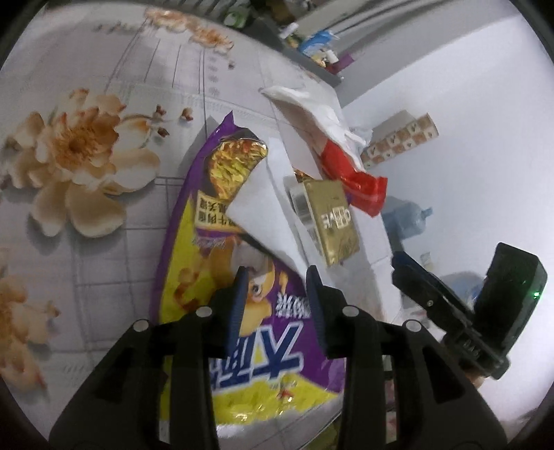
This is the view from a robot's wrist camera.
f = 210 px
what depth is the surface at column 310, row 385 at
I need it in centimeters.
11.7 centimeters
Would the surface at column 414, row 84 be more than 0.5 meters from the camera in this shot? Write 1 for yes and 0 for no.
1
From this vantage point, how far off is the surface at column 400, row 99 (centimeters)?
122.1 centimeters
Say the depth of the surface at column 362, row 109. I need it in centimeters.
128.5 centimeters
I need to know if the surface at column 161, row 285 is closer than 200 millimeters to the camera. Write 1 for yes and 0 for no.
1
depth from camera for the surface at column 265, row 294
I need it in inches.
5.2 inches
